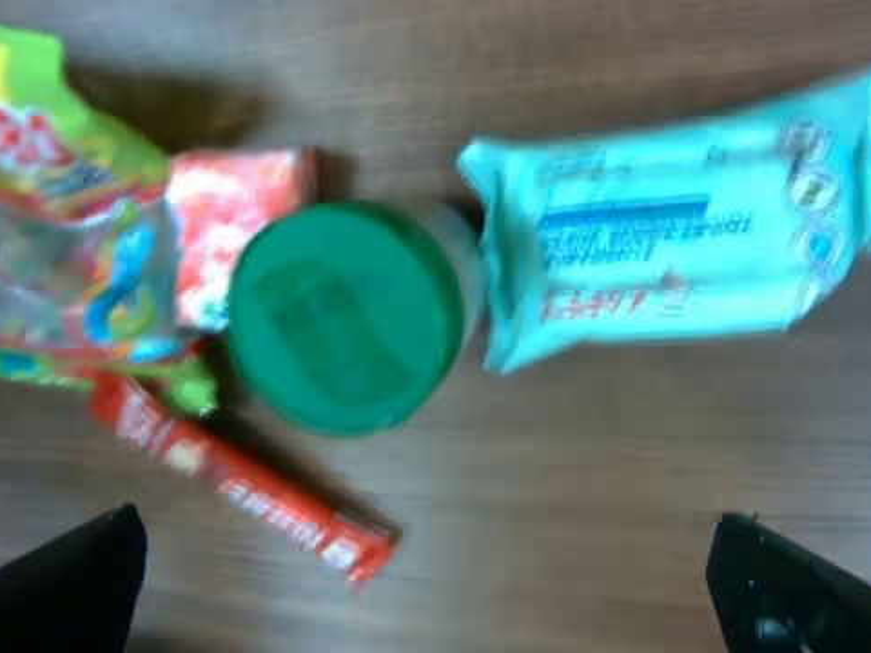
Q: in the end effector's frame, how should the end effector translate to align with the packet at 679,229? Roughly is fine. Don't use digits. eight centimetres to the right / two centimetres up
Tell me whether the jaws would still fall short of the packet at 679,229 once pushed 6 centimetres along their axis. yep
